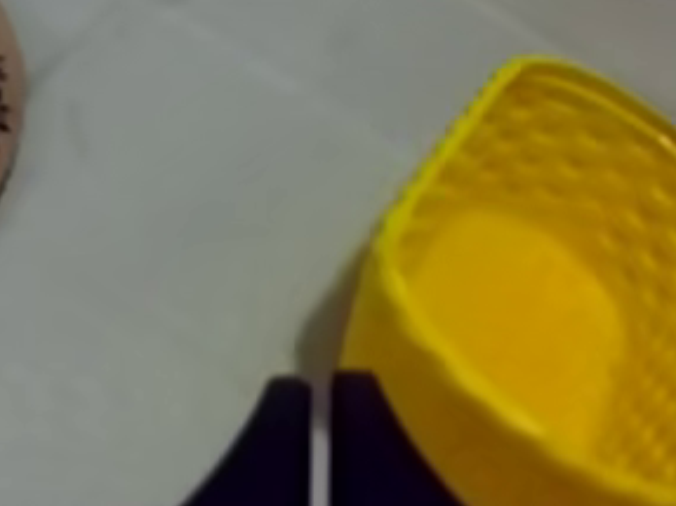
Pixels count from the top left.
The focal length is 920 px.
The 3D distance between the point at (531, 5) and the point at (300, 118) comes to 227 millimetres.
The distance between the lens and the point at (587, 481) is 302 millimetres.
Between the point at (276, 241) and the point at (531, 5), the one more in the foreground is the point at (276, 241).
The depth of the point at (300, 118) is 497 millimetres.
The range from the camera to the point at (3, 227) is 392 millimetres.
The distance from the camera to the point at (507, 163) is 477 millimetres.
